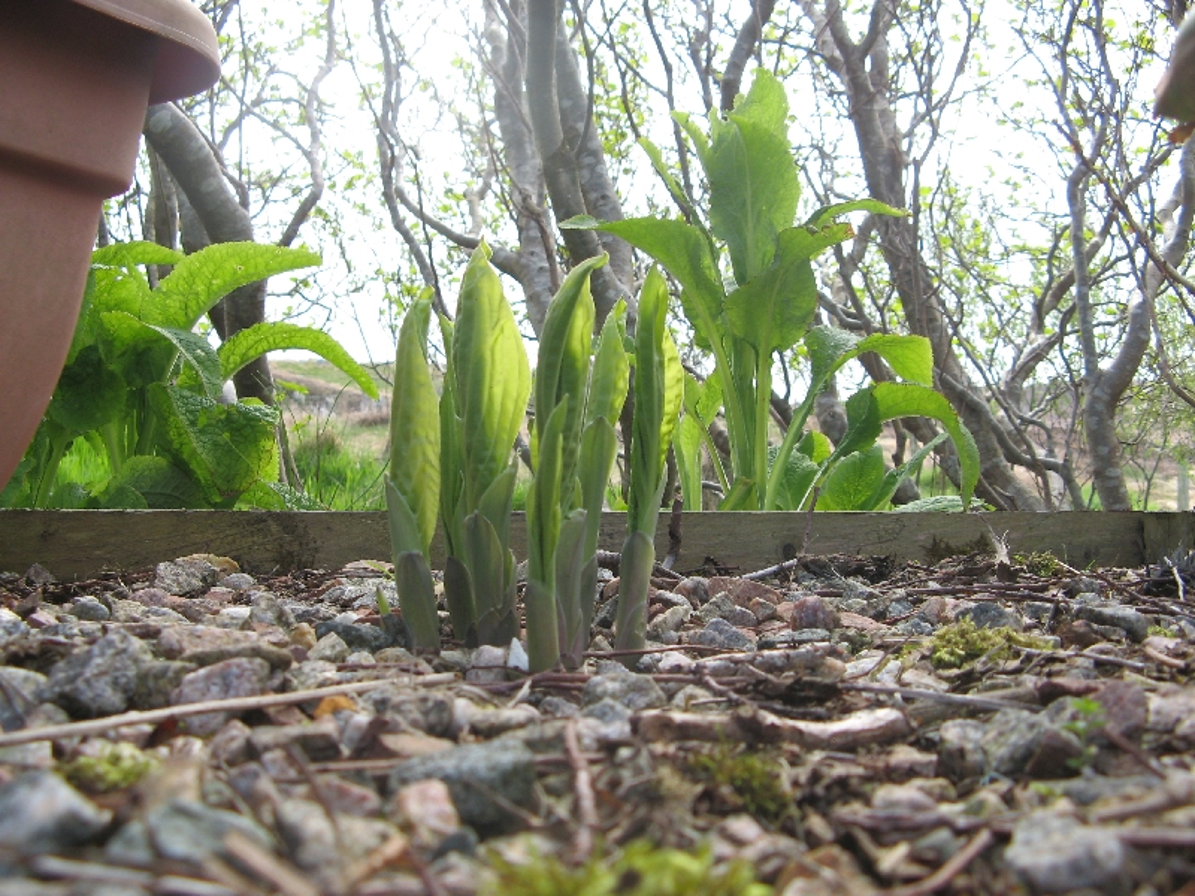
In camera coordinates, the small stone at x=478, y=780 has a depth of 32.3 cm.
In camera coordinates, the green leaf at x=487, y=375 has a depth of 45.3 cm.
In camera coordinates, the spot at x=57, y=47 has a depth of 47.2 cm.
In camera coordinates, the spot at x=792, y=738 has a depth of 37.0 cm.
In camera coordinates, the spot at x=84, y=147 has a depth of 48.5 cm.
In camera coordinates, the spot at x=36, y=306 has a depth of 48.2 cm.
